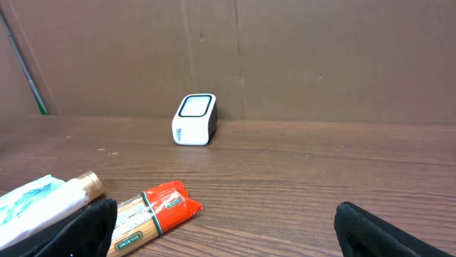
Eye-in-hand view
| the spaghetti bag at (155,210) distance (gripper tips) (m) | 0.25 |
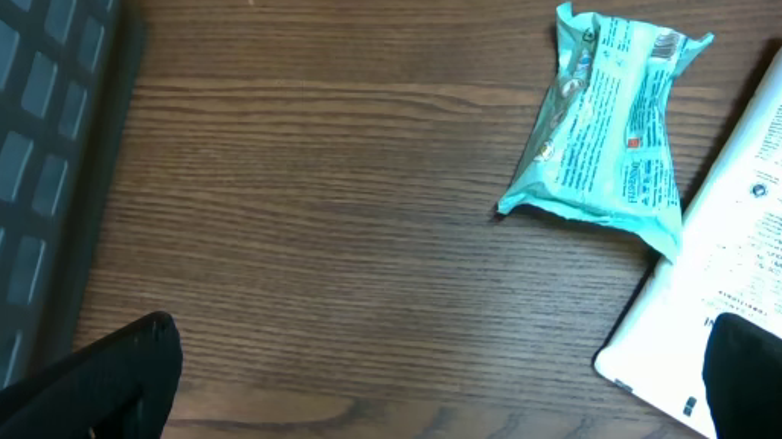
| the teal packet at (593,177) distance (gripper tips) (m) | 0.14 |
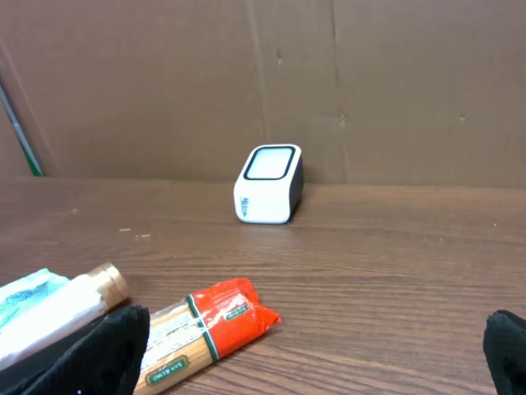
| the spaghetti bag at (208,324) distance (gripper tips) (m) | 0.25 |
